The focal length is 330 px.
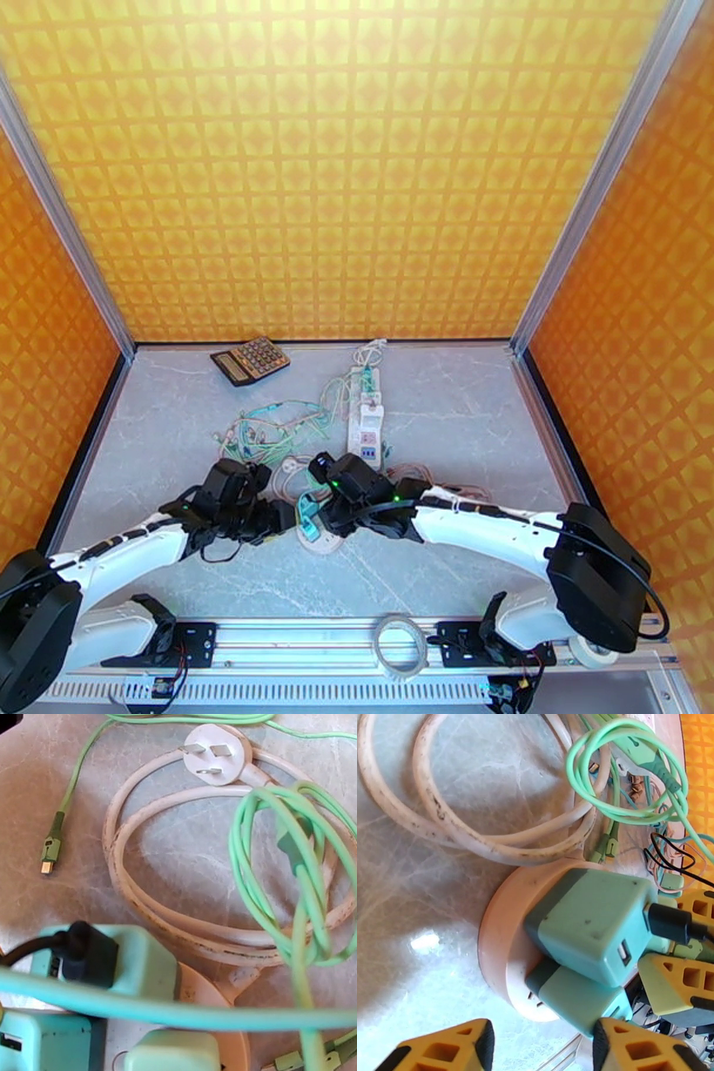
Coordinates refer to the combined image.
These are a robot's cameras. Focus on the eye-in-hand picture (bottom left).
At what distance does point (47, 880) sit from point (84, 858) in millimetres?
27

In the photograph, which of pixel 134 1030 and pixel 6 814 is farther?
pixel 6 814

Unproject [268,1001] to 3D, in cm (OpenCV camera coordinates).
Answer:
(4.5, 5.3, 15.3)

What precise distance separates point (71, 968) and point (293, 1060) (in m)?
0.12

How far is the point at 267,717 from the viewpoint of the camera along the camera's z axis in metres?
0.19

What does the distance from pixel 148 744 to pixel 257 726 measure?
7.5cm

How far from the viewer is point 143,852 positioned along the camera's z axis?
18.1cm

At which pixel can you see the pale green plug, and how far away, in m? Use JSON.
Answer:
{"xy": [171, 1067], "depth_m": 0.074}

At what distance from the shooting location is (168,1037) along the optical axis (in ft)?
0.28

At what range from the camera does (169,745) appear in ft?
0.65

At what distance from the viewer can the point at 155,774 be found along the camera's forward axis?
0.19 m

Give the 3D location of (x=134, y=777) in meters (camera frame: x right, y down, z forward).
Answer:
(-0.026, -0.072, 0.191)

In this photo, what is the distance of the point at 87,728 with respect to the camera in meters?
0.21

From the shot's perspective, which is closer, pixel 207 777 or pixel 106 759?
pixel 207 777

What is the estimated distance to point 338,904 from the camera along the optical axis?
160mm

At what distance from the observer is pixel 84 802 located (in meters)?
0.20

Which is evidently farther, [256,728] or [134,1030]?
[256,728]

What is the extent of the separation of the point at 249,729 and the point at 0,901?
0.647ft
